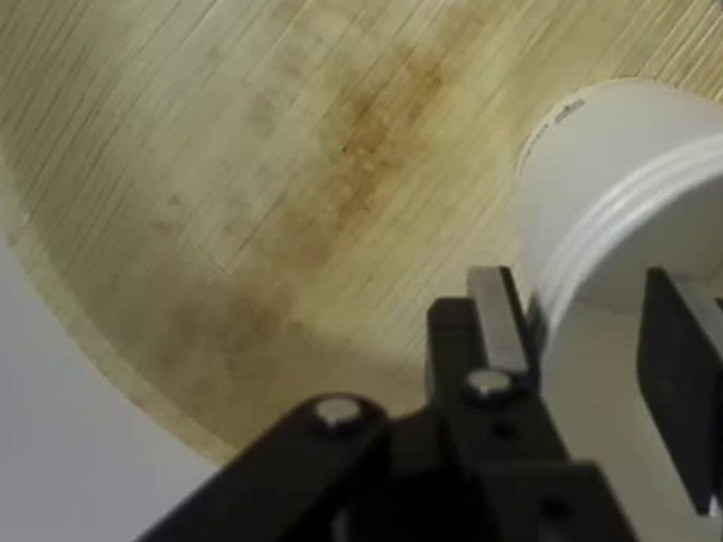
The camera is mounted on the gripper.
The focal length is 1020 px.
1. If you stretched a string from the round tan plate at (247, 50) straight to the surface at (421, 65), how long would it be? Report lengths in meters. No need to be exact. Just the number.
0.04
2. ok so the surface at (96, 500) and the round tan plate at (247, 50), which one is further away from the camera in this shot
surface at (96, 500)
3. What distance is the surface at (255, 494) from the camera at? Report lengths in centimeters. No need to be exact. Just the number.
11
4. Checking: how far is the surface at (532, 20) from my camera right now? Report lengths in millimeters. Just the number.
242
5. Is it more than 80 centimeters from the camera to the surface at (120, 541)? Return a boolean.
false
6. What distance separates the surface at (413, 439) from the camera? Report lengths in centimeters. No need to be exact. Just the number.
13
